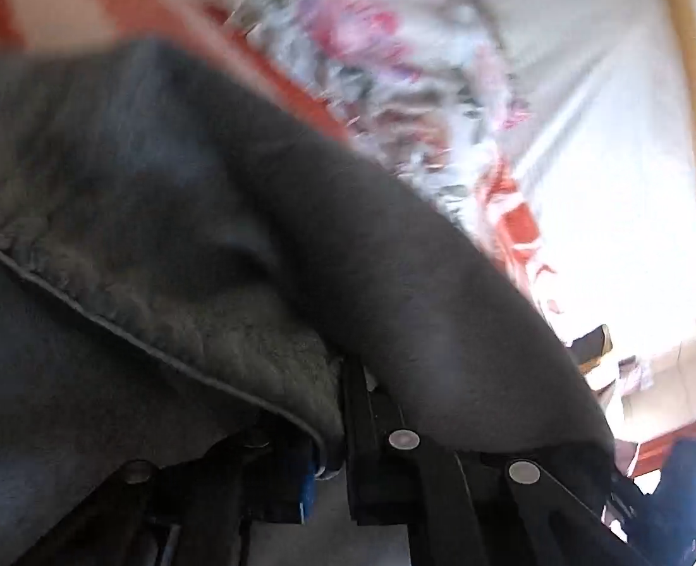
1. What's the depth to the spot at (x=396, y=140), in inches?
13.2 inches.
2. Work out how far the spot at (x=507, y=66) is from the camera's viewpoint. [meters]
Maybe 0.439 meters.
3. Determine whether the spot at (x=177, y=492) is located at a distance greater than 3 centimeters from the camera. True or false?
true
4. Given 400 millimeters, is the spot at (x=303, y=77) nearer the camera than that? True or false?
true
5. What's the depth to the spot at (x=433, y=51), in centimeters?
The depth is 31.2 centimeters.
